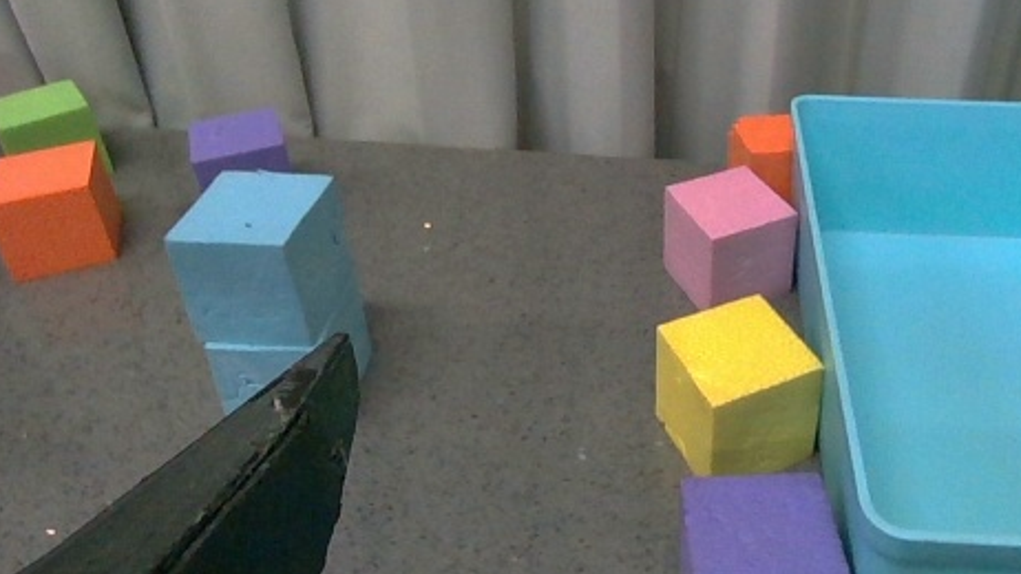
grip width for the smooth blue block at [261, 259]:
7.8 centimeters
camera-to-smooth blue block at [261, 259] distance:
39.0 centimeters
